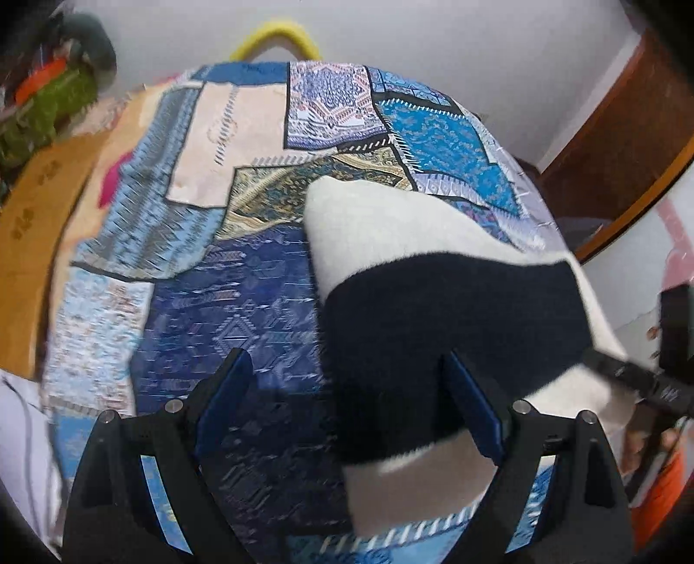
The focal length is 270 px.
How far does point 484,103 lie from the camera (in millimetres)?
1248

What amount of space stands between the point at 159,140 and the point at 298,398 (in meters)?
0.421

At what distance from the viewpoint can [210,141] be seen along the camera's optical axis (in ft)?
1.135

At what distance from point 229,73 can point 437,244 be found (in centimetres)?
57.6

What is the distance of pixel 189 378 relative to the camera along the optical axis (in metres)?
0.156

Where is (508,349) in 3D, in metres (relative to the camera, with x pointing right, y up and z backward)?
(0.084, -0.036, -0.119)

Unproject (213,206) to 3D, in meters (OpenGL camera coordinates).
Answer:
(-0.181, 0.099, -0.316)

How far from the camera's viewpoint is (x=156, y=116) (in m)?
0.307

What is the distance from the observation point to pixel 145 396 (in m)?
0.152

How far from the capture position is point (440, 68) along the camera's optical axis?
1040 mm

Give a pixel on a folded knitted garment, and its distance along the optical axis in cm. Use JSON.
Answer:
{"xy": [390, 226], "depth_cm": 16.8}

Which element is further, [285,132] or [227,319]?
[285,132]

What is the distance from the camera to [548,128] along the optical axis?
4.528 ft

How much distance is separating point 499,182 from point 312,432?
51.2cm

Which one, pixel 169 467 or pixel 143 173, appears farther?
pixel 143 173

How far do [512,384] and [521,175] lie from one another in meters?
0.633

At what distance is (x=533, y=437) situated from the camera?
5.5cm

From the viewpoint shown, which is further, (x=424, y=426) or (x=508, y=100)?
(x=508, y=100)

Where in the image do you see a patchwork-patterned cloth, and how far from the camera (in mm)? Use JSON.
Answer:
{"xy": [243, 303], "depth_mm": 188}
